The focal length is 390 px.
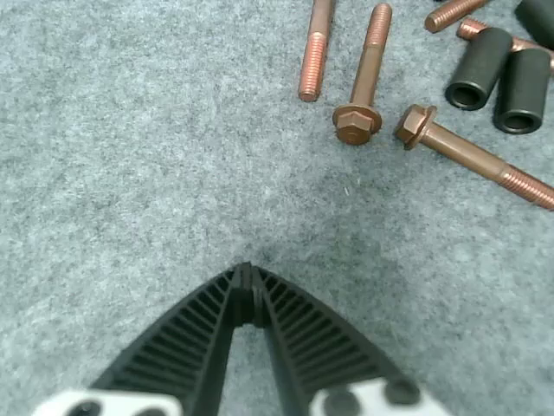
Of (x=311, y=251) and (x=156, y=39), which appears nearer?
(x=311, y=251)

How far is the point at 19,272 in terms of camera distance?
0.502 feet

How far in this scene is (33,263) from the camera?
15.4 cm

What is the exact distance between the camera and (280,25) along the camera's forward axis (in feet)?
0.63

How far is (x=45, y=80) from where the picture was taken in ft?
0.58

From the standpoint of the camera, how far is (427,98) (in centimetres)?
18.2

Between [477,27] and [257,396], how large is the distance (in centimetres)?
18.9

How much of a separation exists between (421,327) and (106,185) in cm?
14.0

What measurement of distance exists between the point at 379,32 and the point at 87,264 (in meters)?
0.16

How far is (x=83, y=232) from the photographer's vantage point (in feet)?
0.52

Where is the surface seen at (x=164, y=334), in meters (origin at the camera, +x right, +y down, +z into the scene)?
(-0.026, 0.030, 0.093)

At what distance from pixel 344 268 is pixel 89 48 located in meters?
0.15

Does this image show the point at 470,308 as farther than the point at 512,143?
No

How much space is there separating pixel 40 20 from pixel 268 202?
141 mm

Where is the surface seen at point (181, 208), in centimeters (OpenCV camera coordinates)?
(-3.9, 0.0, 16.3)

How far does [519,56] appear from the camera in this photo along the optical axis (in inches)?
6.83

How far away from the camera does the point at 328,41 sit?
189 mm

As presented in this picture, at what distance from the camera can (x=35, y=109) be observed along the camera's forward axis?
173 mm

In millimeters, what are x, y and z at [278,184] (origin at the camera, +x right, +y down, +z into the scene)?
(1, -10, 168)

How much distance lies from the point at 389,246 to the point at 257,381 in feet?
0.24
